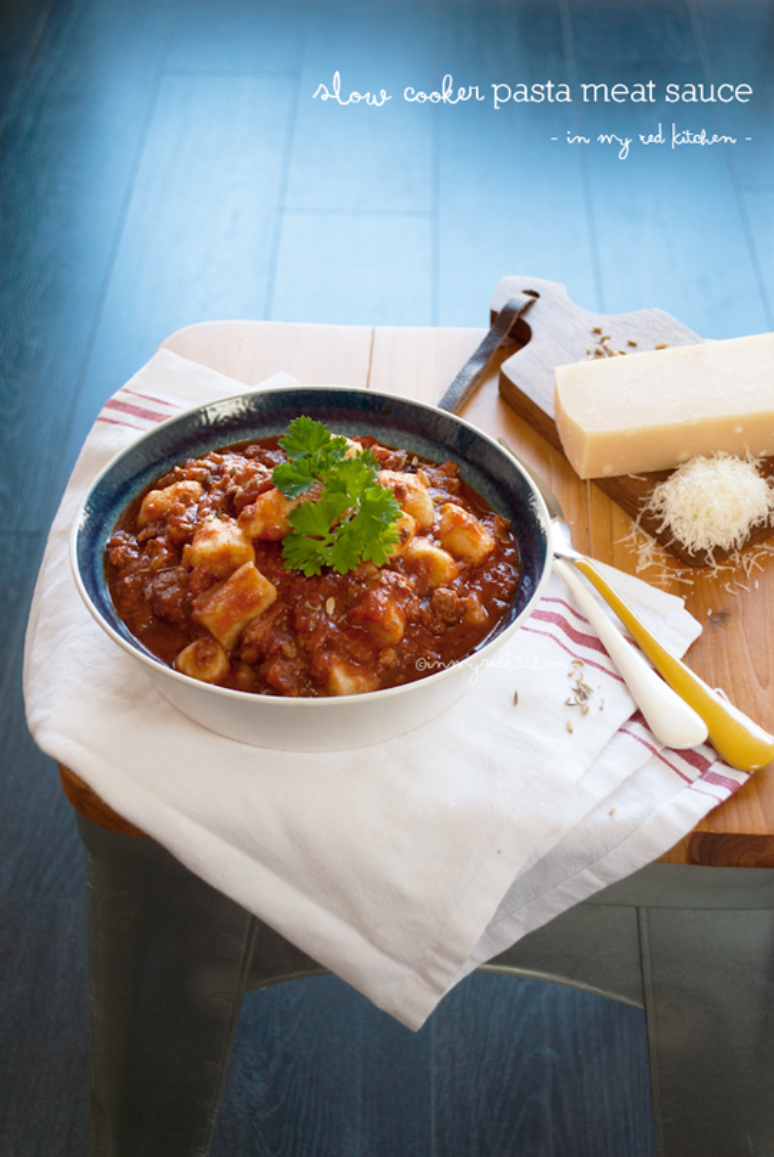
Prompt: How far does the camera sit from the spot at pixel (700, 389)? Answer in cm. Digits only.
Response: 68.1

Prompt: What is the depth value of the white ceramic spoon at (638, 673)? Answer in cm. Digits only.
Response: 57.3

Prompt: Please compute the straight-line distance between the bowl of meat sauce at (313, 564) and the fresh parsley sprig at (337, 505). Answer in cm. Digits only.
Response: 2.6

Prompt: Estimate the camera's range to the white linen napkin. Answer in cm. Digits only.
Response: 53.6

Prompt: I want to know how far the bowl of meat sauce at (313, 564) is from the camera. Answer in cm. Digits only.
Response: 53.2

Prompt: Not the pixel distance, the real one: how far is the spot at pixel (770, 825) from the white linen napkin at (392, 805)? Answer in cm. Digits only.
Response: 15.6

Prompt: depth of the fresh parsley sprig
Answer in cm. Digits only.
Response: 52.6

